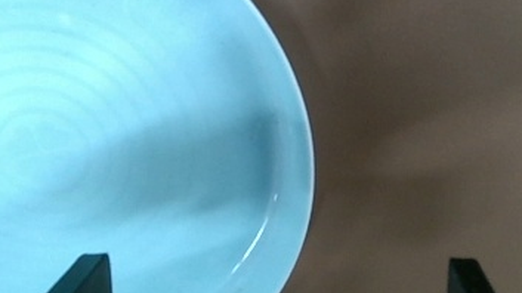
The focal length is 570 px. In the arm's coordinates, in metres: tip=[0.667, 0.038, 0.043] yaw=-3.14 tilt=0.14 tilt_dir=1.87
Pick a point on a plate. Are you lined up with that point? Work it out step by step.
Plate: at (68, 88)
Spot straight below the gripper: (286, 210)
Offset right in the picture ≈ -0.072 m
Offset up in the picture ≈ 0.044 m
Picture right, in the arm's axes = (cos(yaw), sin(yaw)) = (cos(-3.14), sin(-3.14)) = (-1.000, -0.002)
Picture up, in the arm's axes = (-sin(yaw), cos(yaw)) = (0.002, -1.000)
Move = offset right × picture right + offset up × picture up = -0.072 × (-1.000, -0.002) + 0.044 × (0.002, -1.000) = (0.072, -0.044) m
Target = tip + move = (0.667, 0.038) + (0.072, -0.044) = (0.739, -0.006) m
Distance to move = √(0.072² + (-0.044)²) = 0.084 m
Lined up (within 0.02 m)? 0.084 ≥ 0.02, so no
